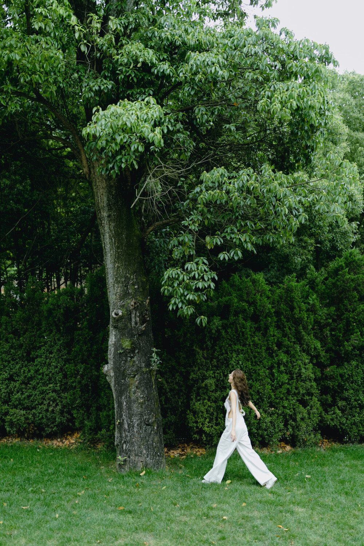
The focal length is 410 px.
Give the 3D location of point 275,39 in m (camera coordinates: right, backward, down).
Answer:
(1.48, -6.42, -3.69)

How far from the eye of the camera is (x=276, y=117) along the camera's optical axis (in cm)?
648

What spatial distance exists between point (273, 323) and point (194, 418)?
7.70 ft

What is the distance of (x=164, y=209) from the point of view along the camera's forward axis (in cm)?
698

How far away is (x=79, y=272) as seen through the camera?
15703 mm

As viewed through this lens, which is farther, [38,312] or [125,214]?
[38,312]

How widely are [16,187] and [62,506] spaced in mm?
9118

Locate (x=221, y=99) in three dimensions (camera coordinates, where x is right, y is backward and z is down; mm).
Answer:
(717, -7426, -3183)

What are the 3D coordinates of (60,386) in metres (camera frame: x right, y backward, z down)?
(-2.46, -8.24, 2.30)

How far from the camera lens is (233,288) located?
26.5 ft

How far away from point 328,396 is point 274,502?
311 cm

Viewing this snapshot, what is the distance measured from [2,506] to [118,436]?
6.09 ft

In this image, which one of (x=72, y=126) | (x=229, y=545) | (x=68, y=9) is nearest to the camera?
(x=229, y=545)

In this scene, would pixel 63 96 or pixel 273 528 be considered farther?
pixel 63 96

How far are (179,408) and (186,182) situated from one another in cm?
441

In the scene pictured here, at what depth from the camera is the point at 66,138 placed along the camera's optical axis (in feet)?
34.6

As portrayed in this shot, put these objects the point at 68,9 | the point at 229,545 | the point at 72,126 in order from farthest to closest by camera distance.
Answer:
the point at 72,126 > the point at 68,9 > the point at 229,545

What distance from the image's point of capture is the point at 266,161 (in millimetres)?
8008

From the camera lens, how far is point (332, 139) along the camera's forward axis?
817 centimetres

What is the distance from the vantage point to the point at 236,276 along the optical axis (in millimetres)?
8078

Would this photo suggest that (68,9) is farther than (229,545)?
Yes

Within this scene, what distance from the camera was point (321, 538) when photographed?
4586 mm

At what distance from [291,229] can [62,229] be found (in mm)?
8732
